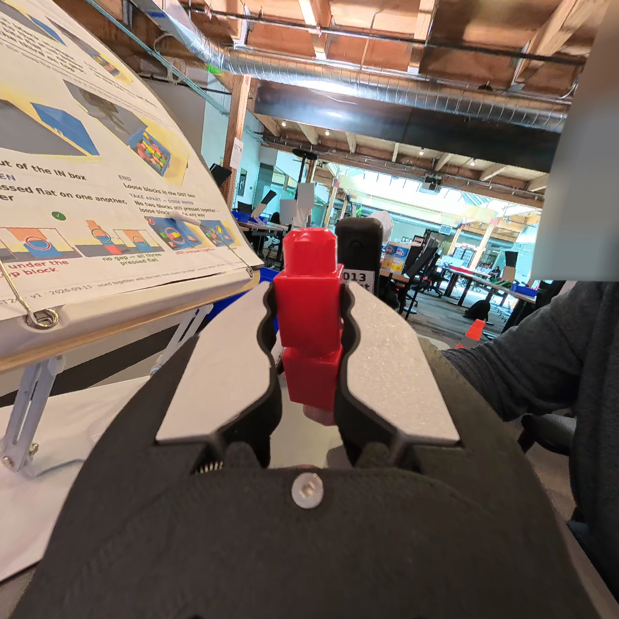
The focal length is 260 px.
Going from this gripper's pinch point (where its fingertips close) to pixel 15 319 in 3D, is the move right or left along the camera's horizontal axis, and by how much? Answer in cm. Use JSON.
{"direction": "left", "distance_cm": 12.4}

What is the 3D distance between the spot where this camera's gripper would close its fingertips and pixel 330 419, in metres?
0.11

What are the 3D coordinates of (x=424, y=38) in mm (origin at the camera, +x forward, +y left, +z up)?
(2788, -1234, 2909)

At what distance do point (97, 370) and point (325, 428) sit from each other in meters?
0.31

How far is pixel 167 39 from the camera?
12.933 feet

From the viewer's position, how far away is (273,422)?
3.02 inches

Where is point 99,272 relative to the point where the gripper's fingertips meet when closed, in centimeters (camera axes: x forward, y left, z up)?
(1.3, 12.6, 1.2)

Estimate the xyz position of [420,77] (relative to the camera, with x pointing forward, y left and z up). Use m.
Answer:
(3.200, -1.372, 2.858)

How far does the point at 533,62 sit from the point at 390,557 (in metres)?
4.49

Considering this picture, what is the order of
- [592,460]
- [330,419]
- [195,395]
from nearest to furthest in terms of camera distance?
[195,395] → [330,419] → [592,460]

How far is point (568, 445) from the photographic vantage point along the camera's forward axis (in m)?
0.39

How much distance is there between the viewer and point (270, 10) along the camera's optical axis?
11.152 feet

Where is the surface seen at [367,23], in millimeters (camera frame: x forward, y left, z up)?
(3261, -727, 3592)

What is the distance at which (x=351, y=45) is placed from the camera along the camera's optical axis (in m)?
3.41

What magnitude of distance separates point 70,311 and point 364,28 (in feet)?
16.07

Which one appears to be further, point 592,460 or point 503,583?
point 592,460

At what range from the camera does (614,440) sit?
0.948 feet

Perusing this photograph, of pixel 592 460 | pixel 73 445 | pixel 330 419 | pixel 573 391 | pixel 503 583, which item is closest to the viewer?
pixel 503 583

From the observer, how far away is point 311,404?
0.15m

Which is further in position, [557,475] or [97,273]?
[557,475]

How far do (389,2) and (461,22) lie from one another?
0.83m

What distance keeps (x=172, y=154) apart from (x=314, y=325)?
289 millimetres

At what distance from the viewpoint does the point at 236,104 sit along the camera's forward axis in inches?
154.06

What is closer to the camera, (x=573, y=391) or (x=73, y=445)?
(x=73, y=445)

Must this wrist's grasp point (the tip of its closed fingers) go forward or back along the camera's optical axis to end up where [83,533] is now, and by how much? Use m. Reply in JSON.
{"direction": "back", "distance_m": 0.096}

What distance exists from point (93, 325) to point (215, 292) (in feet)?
0.35

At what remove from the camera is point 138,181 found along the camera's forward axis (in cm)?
23.2
